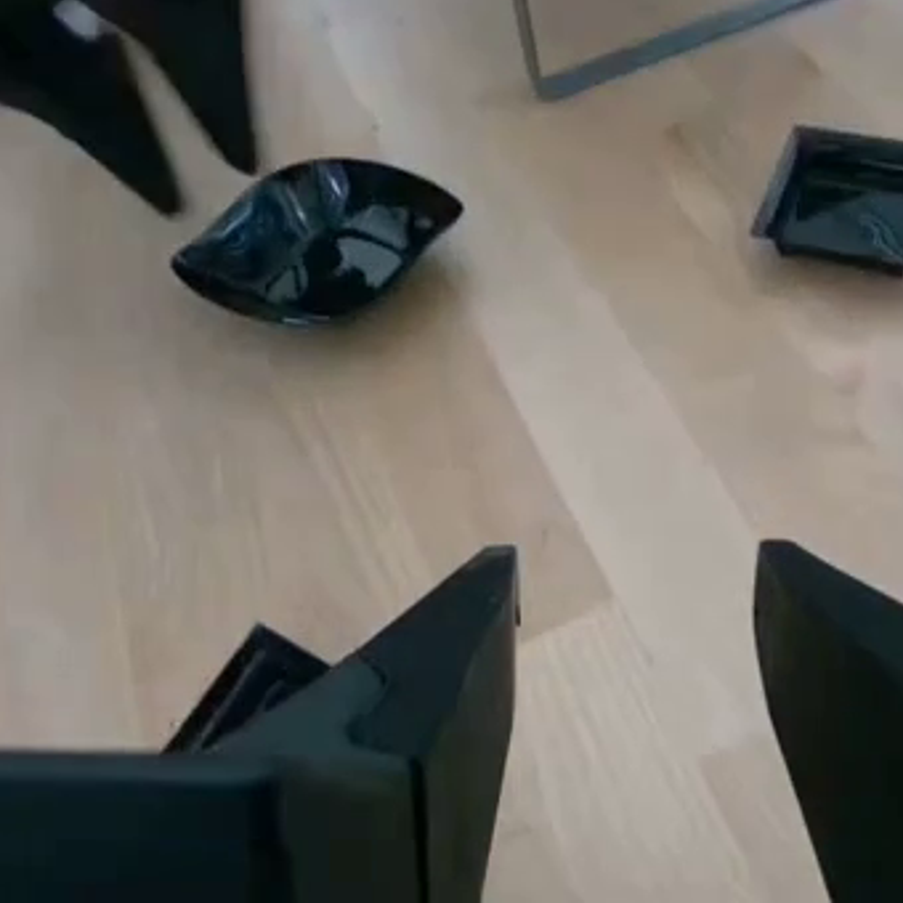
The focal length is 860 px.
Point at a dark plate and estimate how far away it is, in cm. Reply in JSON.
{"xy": [864, 189], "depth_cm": 31.5}
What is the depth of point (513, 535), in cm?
26.5
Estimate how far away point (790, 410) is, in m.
0.277
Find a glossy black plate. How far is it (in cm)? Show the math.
Location: (314, 243)
Endpoints: (239, 312), (397, 170)
Span in the image = √((397 - 239)² + (312 - 170)²) = 212 px
Real span ≈ 8.2 cm
Depth = focal length · real span / span in the image = 860 · 8.2 / 212 = 33.3 cm
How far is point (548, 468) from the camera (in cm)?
27.7
